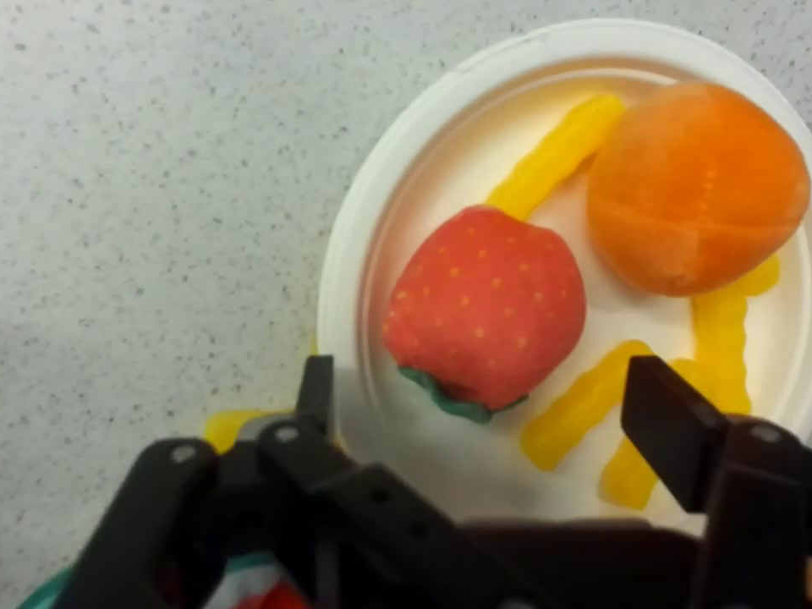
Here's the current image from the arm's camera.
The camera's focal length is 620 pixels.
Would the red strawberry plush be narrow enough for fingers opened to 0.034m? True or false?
False.
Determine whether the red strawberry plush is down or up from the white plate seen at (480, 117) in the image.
Down.
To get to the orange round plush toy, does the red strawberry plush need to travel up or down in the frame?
Up.
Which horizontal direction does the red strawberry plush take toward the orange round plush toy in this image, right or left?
Right.
